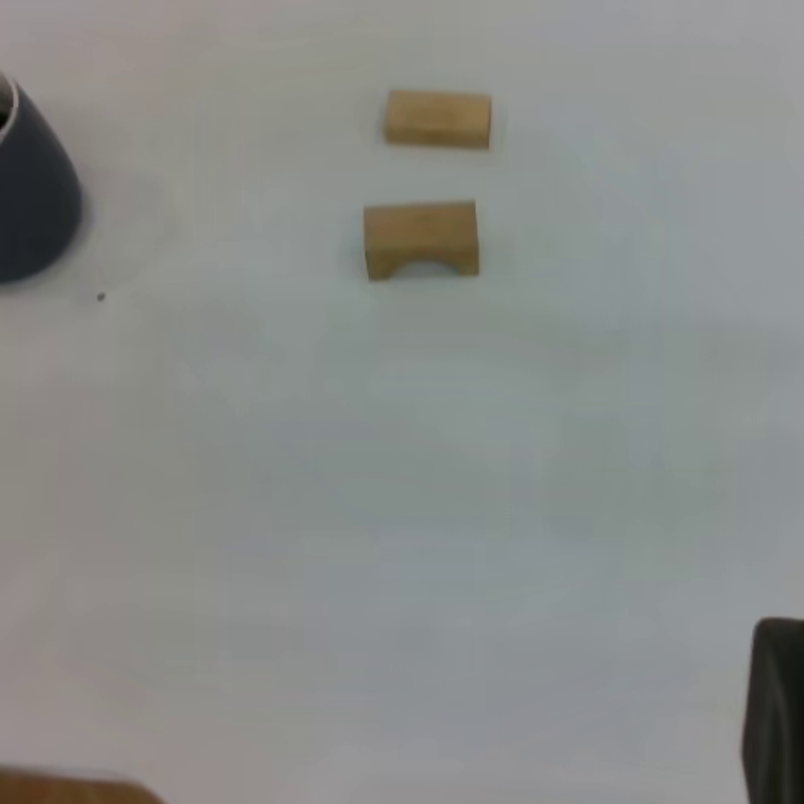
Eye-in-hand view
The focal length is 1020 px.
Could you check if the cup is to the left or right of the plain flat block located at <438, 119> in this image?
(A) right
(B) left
B
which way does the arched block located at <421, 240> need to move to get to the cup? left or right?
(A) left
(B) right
A
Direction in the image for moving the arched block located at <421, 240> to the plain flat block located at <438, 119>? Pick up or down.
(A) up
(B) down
A
